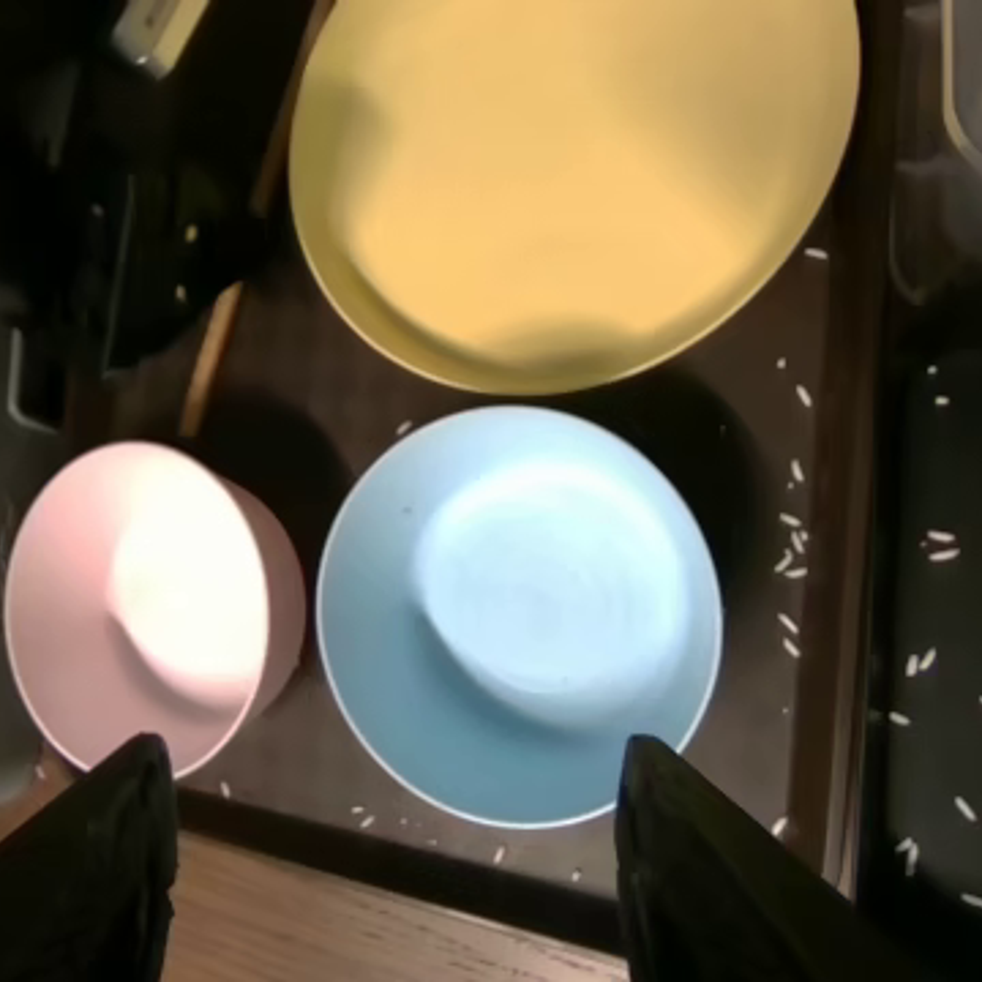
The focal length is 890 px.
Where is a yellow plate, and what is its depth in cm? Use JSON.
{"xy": [566, 154], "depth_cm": 29.8}
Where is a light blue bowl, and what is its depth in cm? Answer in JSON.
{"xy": [516, 609], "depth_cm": 29.5}
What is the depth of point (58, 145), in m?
0.25
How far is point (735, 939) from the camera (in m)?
0.07
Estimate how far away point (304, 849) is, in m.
0.33
